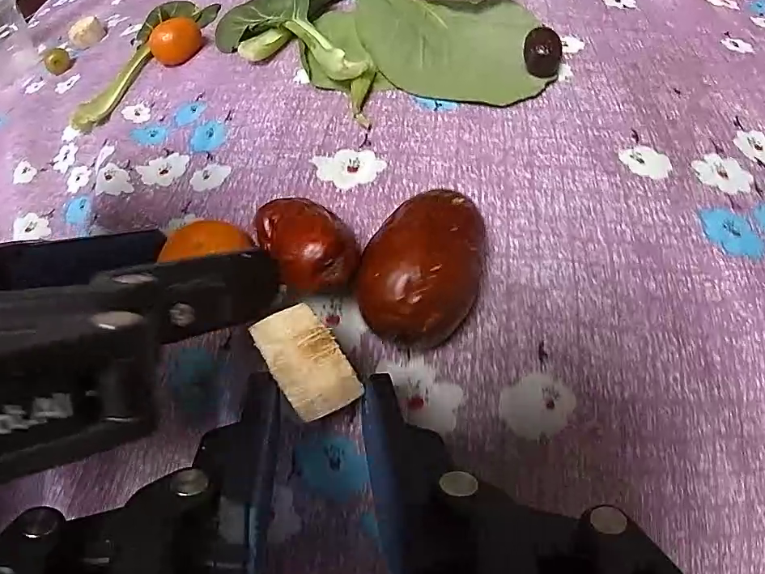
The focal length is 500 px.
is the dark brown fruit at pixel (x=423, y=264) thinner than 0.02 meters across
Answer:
No
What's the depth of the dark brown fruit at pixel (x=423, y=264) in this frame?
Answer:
0.123 meters
